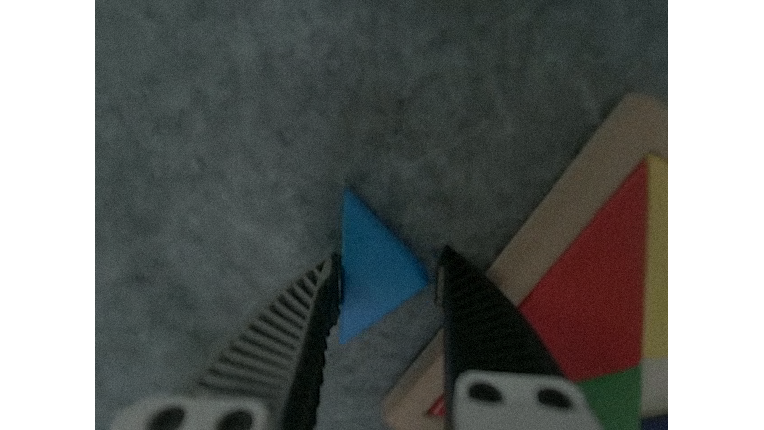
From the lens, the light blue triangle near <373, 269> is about 4 inches away.
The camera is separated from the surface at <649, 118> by 4 inches.
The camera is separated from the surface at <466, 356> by 3 inches.
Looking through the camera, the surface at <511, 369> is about 3 inches away.
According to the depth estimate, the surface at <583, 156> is 4 inches from the camera.
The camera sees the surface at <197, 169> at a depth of 4 inches.
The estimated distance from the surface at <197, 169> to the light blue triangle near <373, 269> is 2 inches.
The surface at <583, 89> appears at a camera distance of 4 inches.
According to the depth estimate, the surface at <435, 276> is 5 inches from the camera.
